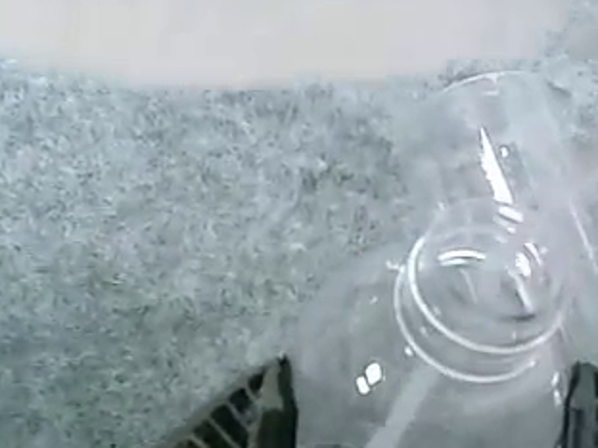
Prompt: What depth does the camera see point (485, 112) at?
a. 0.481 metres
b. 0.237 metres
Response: b

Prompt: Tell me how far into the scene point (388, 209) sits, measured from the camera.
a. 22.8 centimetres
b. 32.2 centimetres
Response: a

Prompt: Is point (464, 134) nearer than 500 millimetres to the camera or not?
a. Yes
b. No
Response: a

